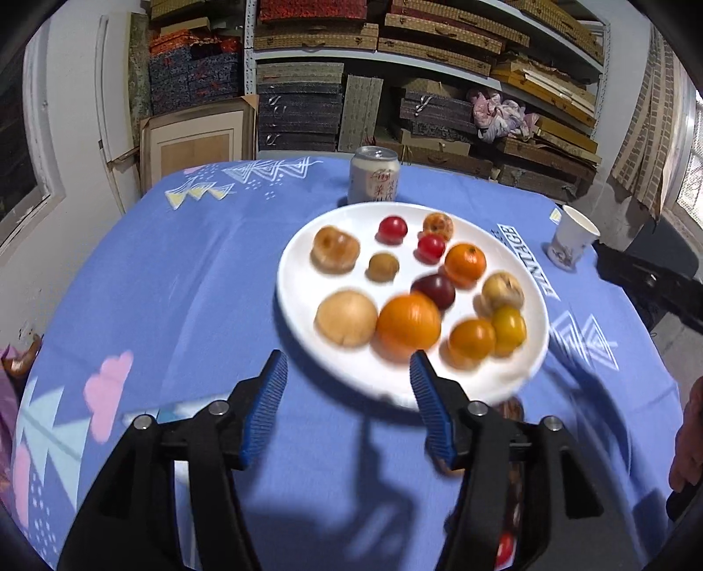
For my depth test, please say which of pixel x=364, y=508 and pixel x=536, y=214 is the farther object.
pixel x=536, y=214

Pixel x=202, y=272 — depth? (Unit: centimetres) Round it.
26

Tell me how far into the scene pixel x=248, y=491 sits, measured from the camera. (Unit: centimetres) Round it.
13

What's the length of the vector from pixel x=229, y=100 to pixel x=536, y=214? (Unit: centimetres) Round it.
122

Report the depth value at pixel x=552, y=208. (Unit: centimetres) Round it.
47

